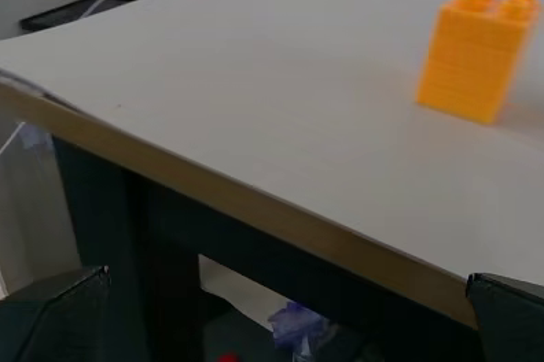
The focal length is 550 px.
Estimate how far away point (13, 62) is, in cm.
26.1
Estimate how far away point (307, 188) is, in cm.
19.1
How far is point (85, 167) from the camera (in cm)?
25.0
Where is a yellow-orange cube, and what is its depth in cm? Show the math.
Location: (477, 51)
Edges: (433, 33), (519, 61)
Size in pixels = √((519 - 433)² + (61 - 33)²) = 90 px
Physical size ≈ 3.4 cm
Distance from the camera = focal length × physical size / size in pixels = 550 × 3.4 / 90 = 20.8 cm
